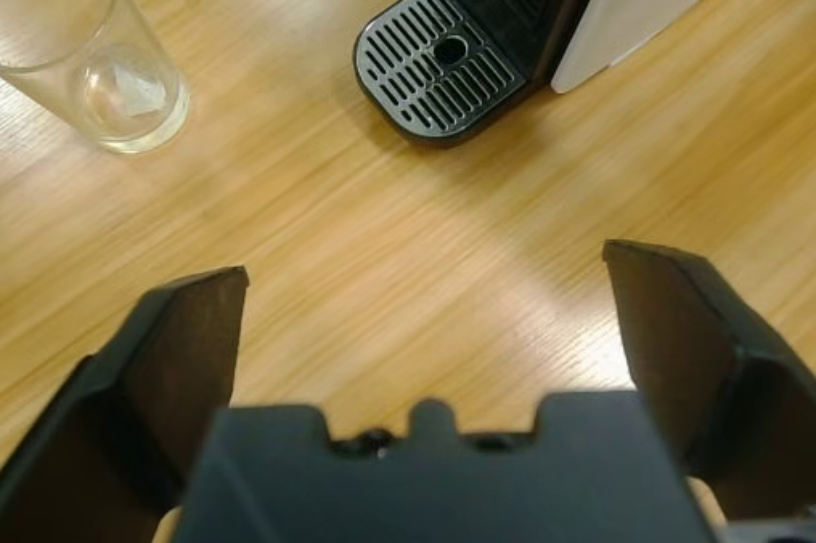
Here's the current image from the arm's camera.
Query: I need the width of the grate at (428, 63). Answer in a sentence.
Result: The grate at (428, 63) has a width of 3.2 inches.
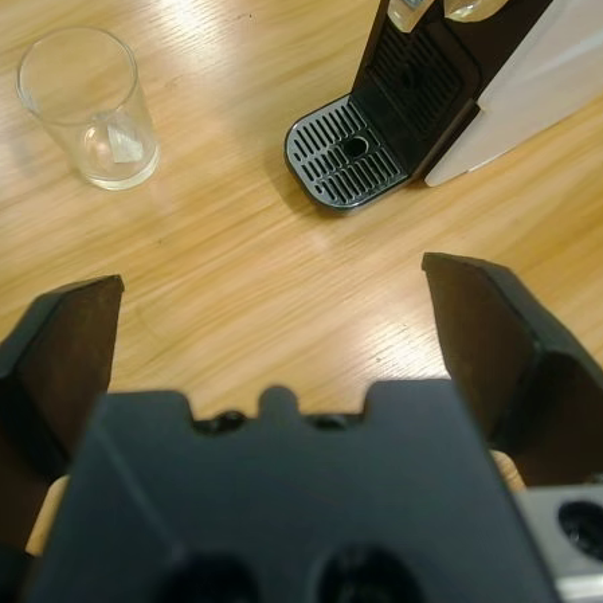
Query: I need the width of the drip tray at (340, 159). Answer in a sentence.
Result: The drip tray at (340, 159) has a width of 2.8 inches.
